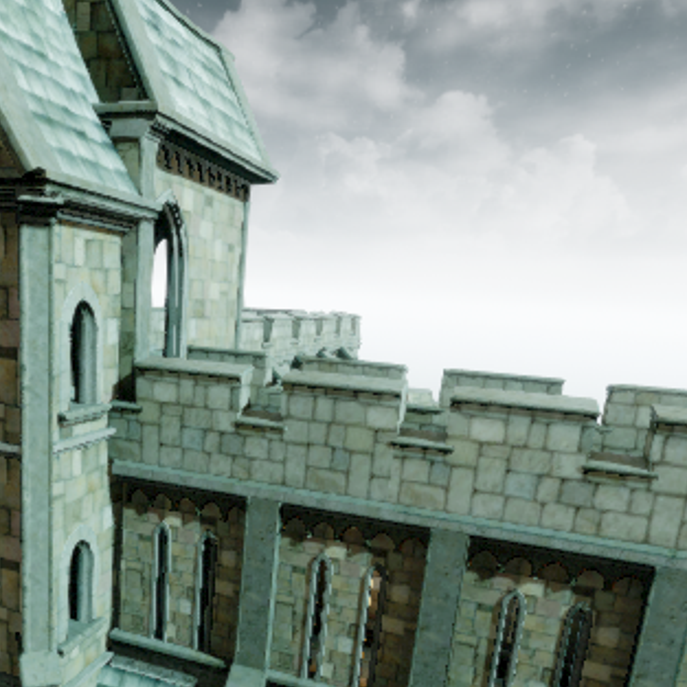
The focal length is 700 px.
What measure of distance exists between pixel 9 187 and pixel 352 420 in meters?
6.38

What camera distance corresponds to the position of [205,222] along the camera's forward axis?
658 inches

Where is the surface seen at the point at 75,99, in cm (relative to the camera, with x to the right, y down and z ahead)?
(-465, -413, 1237)

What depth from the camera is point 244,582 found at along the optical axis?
12.3 metres

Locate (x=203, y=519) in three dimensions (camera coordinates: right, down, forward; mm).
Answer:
(-2647, 3314, 12747)

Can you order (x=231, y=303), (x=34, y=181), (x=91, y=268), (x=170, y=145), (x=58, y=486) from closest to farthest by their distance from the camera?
(x=34, y=181), (x=58, y=486), (x=91, y=268), (x=170, y=145), (x=231, y=303)

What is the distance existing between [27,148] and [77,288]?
2616 mm

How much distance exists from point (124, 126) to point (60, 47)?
5.50 ft

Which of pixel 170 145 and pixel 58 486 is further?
pixel 170 145

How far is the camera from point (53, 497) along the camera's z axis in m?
11.2

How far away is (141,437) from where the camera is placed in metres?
12.7

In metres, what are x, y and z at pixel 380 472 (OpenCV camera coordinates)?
(0.58, 2.19, 11.80)

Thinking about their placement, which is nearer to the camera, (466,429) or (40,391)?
(40,391)

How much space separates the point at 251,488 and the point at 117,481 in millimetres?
2904

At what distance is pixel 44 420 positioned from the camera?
10.6m

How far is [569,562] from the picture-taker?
1140 centimetres

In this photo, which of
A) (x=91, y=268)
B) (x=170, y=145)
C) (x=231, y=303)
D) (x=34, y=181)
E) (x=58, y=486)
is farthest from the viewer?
(x=231, y=303)

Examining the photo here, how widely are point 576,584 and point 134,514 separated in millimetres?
7876

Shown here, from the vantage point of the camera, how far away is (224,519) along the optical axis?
12595mm

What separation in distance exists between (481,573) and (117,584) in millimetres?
7199

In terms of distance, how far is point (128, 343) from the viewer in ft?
42.9

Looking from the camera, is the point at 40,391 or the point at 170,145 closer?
the point at 40,391

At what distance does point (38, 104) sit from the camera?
11.0 m
